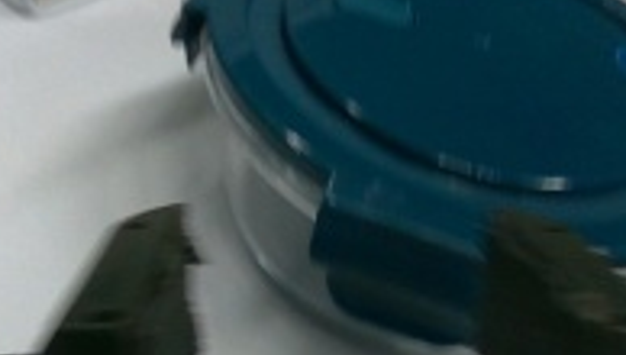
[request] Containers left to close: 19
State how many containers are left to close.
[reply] There are 19 containers left to close.
[request] Of the surface at column 350, row 98 and the surface at column 104, row 69, which lies nearer to the camera?
[reply] the surface at column 350, row 98
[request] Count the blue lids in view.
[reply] There is one blue lid.
[request] Which is farther out, the surface at column 556, row 230 or the surface at column 485, row 198?
[reply] the surface at column 485, row 198
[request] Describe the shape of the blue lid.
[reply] Round
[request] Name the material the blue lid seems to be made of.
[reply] Plastic
[request] Estimate depth: the spot at column 466, row 121.
[reply] 0.170m
[request] Can you tell if the surface at column 20, row 82 is closer to the camera than the surface at column 208, row 62?
[reply] no
